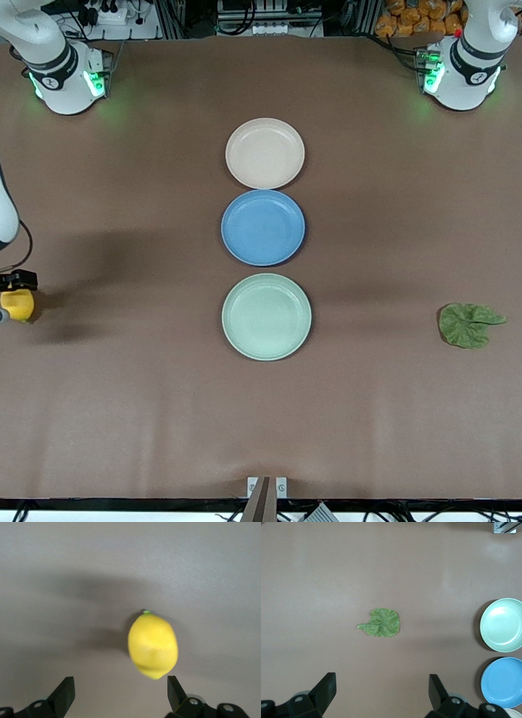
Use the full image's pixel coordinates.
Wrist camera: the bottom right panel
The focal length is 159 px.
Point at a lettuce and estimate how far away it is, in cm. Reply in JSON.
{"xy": [382, 623], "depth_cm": 56.4}
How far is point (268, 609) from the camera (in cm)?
54.3
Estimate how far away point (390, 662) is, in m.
0.577
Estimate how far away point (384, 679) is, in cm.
57.8
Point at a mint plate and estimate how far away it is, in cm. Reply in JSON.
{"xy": [502, 625], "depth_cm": 58.5}
